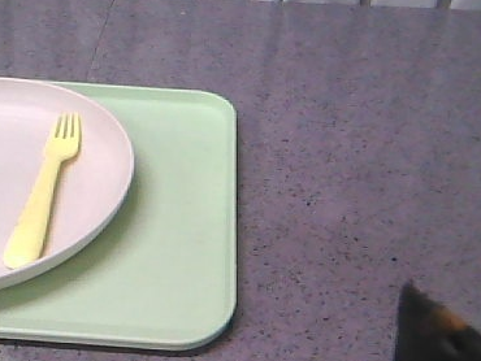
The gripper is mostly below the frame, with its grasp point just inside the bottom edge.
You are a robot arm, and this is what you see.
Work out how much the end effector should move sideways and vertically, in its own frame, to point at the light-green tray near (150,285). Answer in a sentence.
To center the light-green tray near (150,285) on the tool axis, the gripper moves 2.1 cm to the left and 12.3 cm down.

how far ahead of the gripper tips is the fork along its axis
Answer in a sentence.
Projected onto the approach axis, the distance from the fingertips to the fork comes to 25.8 cm.

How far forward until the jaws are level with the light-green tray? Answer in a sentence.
Along the gripper's pointing direction, the light-green tray lies ahead of the fingertips by 23.8 cm.

